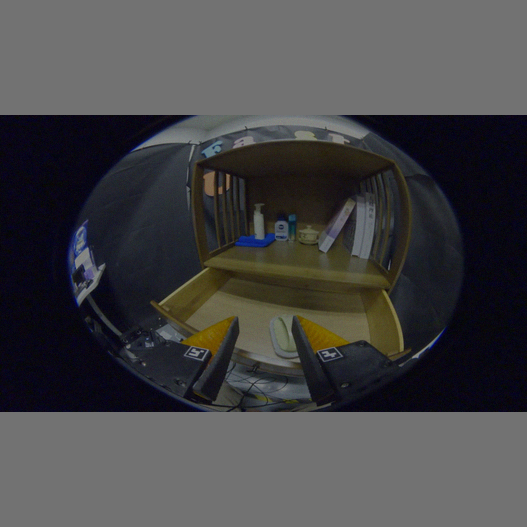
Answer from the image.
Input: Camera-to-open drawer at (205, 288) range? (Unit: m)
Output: 0.361
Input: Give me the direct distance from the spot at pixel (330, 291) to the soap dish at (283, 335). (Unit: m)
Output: 0.244
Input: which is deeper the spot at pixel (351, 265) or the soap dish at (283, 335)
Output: spot at pixel (351, 265)
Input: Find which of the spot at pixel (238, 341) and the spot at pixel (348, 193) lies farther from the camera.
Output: spot at pixel (348, 193)
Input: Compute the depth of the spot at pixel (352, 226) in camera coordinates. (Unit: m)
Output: 0.375
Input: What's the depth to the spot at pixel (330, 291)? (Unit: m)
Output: 0.385
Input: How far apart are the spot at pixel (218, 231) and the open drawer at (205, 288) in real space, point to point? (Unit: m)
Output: 0.226
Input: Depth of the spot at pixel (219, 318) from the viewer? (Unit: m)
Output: 0.306
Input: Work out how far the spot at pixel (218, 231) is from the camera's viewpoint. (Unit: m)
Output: 0.432
